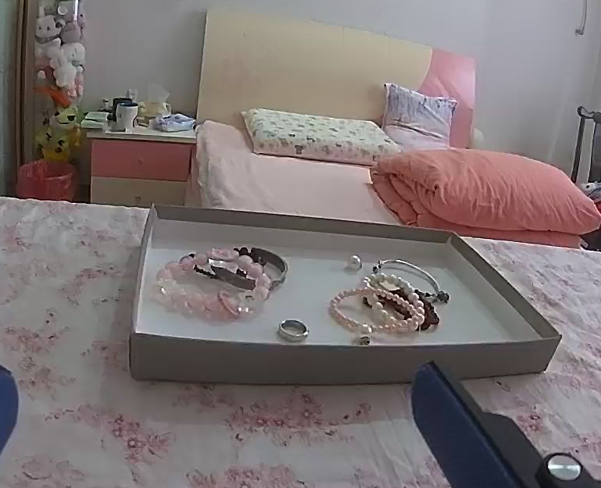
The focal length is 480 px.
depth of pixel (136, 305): 11 in
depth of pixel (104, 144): 74 in
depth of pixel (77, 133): 76 in
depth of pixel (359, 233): 20 in
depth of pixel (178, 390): 11 in
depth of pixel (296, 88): 89 in
